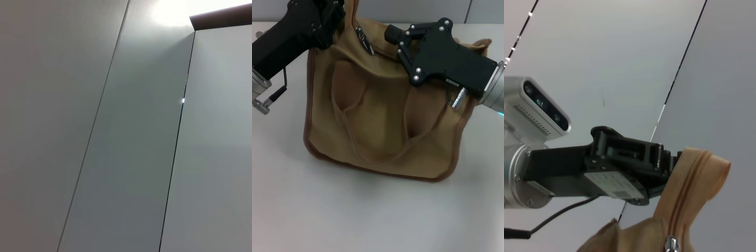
* **spatial distance the surface at (728, 42) to the surface at (639, 98) (m):** 0.29
* **depth reading for the surface at (508, 46) (m):** 0.71
* **farther from lens, the surface at (728, 42) or the surface at (508, 125):** surface at (728, 42)
* **lens-to-surface at (580, 232) distance (m):** 0.83
* **measured depth of the surface at (621, 101) (m):** 0.87
